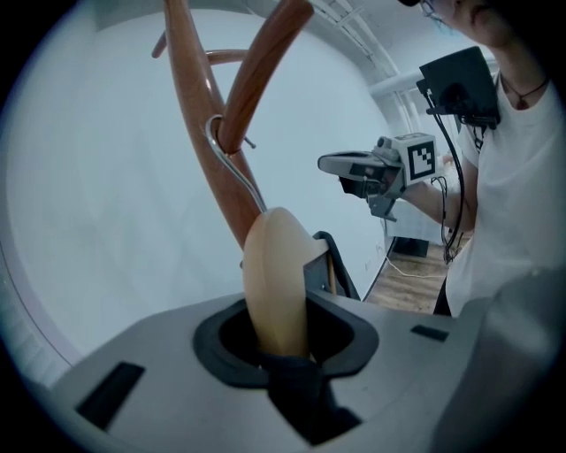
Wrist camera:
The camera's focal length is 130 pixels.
lens-to-surface at (365, 142) distance	869 mm
distance camera to the surface at (400, 278)	1025 mm
the surface at (315, 221) minus the surface at (189, 272) depth	259 mm
